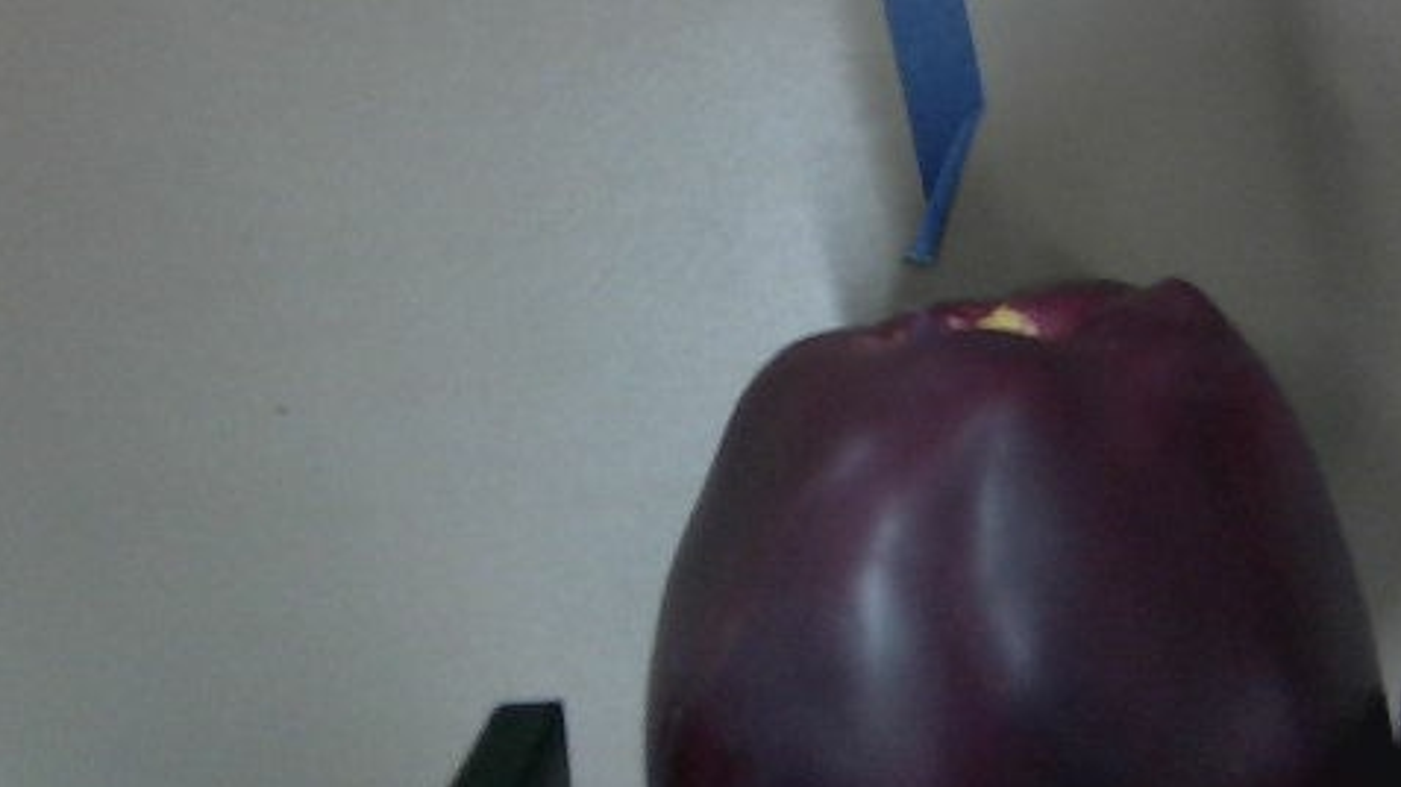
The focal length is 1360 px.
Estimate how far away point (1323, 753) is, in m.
0.131
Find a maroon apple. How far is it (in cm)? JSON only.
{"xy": [1017, 659], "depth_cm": 12.4}
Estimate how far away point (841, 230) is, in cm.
17.6
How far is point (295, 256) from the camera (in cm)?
20.2
